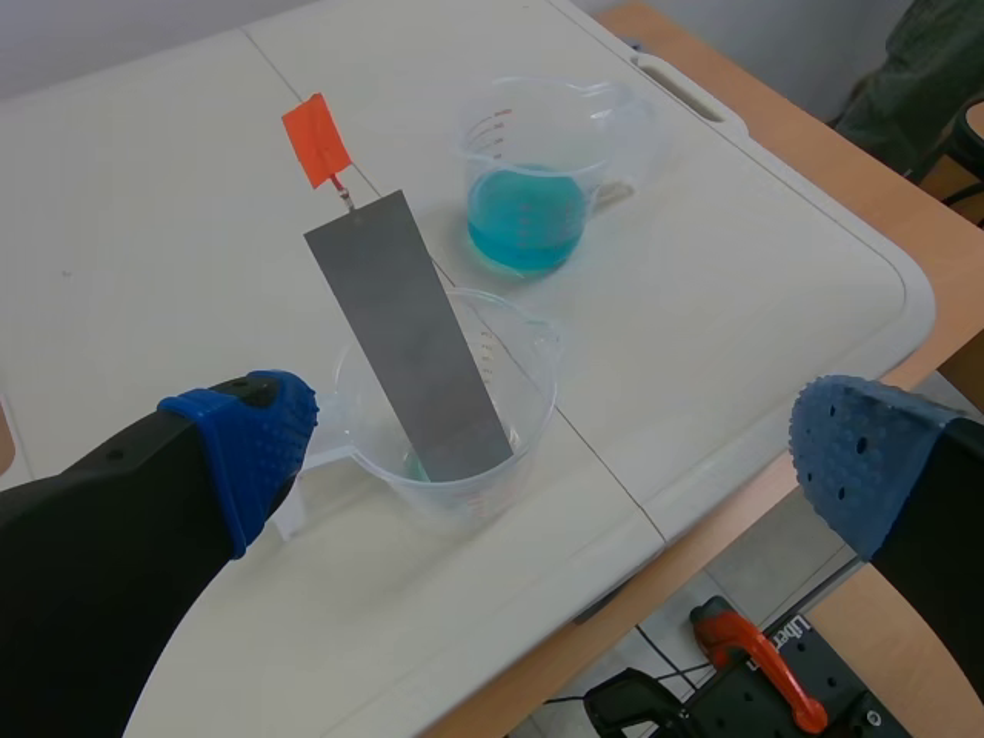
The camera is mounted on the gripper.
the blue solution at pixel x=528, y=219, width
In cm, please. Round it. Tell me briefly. In reality, the blue solution at pixel x=528, y=219 is 7 centimetres wide.
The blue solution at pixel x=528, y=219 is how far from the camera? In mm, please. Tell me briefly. The distance between the lens and the blue solution at pixel x=528, y=219 is 357 millimetres.
